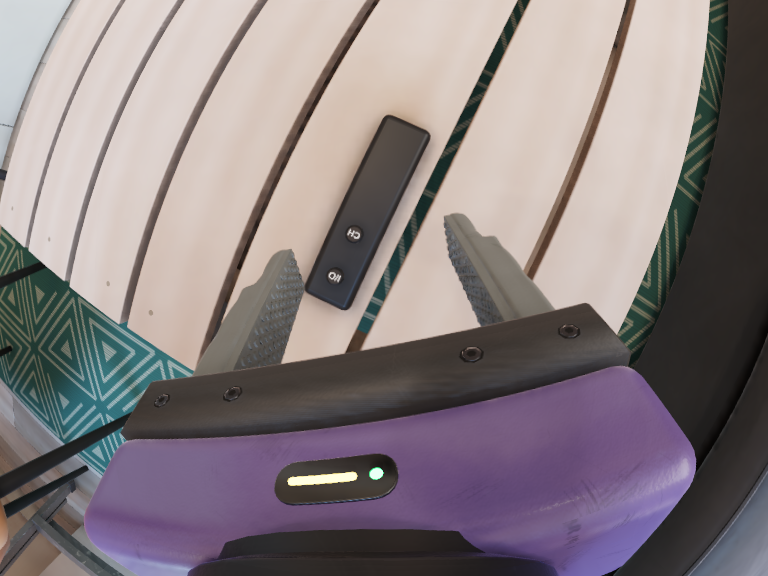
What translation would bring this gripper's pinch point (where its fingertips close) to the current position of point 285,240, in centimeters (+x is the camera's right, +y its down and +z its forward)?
(-7.6, -2.2, 11.5)

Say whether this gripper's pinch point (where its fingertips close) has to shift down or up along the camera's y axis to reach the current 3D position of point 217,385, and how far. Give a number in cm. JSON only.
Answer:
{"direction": "down", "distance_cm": 4.0}

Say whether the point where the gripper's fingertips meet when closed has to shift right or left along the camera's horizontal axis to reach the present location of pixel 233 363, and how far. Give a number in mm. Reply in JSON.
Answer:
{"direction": "left", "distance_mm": 38}

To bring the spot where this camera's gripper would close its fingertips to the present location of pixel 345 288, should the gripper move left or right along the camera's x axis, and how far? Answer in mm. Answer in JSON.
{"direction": "left", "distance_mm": 24}

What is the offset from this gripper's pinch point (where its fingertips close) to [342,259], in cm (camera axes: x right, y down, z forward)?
(-2.6, -0.4, 9.9)

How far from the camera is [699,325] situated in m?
0.415

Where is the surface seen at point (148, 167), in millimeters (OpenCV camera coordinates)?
(-230, -118, 295)

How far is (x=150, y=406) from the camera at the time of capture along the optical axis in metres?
0.072

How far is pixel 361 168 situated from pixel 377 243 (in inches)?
2.36

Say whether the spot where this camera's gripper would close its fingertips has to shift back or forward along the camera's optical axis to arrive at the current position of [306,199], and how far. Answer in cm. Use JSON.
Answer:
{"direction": "forward", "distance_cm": 10.9}

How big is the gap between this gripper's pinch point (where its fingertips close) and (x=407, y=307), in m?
0.125

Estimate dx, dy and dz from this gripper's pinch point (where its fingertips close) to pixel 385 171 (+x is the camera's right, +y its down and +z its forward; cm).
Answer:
(0.8, -7.2, 8.8)

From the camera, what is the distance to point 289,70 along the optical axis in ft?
0.915

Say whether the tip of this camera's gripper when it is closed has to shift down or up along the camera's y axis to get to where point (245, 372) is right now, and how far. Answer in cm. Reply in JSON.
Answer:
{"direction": "down", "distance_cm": 3.7}

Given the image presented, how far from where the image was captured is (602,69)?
0.264m

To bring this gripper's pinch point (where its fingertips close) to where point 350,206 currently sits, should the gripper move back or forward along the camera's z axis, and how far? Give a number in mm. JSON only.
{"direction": "forward", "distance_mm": 93}

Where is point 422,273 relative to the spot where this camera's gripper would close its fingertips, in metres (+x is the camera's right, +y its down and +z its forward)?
(0.038, 0.006, 0.114)

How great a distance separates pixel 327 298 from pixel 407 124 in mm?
151

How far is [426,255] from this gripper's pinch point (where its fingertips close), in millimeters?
119

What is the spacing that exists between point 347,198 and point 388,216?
3.5 cm
